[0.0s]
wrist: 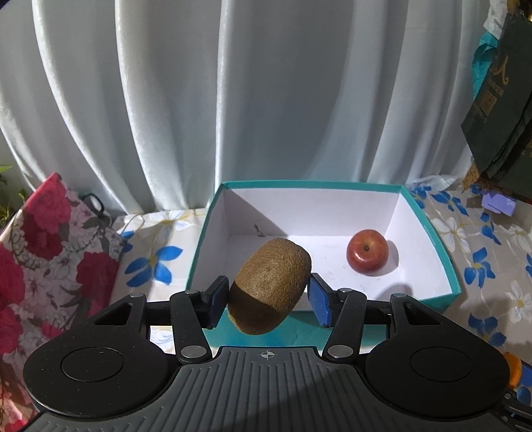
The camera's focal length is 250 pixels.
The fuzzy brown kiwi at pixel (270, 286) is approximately 0.04 m in width.
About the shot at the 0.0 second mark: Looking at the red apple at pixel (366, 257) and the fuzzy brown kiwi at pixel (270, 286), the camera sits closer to the fuzzy brown kiwi.
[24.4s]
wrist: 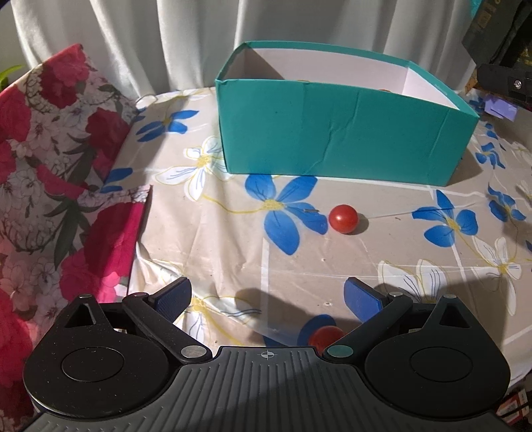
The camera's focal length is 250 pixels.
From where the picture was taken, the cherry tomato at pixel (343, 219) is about 0.21 m away.
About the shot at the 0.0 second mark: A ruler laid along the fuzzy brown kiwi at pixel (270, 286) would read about 0.06 m.
